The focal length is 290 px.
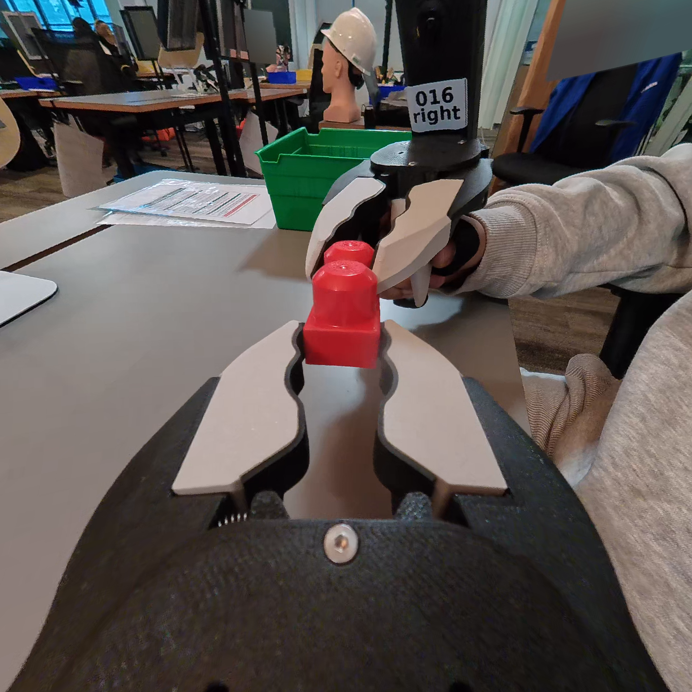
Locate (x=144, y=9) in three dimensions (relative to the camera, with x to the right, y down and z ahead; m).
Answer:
(-1.620, -2.711, 2.337)

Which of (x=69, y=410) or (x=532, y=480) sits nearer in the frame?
(x=532, y=480)

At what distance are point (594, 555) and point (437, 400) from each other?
1.68 inches

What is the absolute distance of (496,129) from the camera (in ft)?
16.222

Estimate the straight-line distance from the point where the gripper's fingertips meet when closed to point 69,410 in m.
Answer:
0.224

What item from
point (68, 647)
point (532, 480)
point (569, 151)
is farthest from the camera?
point (569, 151)

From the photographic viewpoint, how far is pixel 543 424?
0.274 meters

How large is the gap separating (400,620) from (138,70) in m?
4.916

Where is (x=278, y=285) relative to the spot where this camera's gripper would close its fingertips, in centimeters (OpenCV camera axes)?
(-7.7, -6.0, 19.4)

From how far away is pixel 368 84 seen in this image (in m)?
1.532

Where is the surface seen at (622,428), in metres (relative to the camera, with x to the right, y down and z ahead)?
(0.180, 0.054, 0.189)

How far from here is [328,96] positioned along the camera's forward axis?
295.8 cm

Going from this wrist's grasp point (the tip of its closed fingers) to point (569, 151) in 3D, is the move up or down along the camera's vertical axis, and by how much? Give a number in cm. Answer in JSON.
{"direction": "up", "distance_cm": 119.0}

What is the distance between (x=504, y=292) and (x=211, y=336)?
0.947ft

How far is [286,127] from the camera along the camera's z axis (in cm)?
353.5

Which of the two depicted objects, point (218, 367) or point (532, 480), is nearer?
point (532, 480)

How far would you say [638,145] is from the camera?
158.5 centimetres

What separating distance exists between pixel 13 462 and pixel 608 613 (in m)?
0.294

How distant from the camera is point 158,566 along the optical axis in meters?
0.047

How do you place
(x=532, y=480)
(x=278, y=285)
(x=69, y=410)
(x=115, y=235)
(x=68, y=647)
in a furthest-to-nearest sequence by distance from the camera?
(x=115, y=235) → (x=278, y=285) → (x=69, y=410) → (x=532, y=480) → (x=68, y=647)

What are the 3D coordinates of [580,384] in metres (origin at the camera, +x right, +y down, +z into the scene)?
(0.242, 0.039, 0.301)

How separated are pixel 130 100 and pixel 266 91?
1.478 meters

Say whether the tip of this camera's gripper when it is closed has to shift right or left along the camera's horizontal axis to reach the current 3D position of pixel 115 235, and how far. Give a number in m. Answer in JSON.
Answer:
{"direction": "left", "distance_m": 0.342}

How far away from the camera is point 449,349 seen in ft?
0.867

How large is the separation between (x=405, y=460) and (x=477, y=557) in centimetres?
2.3

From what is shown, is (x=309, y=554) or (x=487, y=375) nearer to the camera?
(x=309, y=554)

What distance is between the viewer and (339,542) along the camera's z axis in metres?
0.053
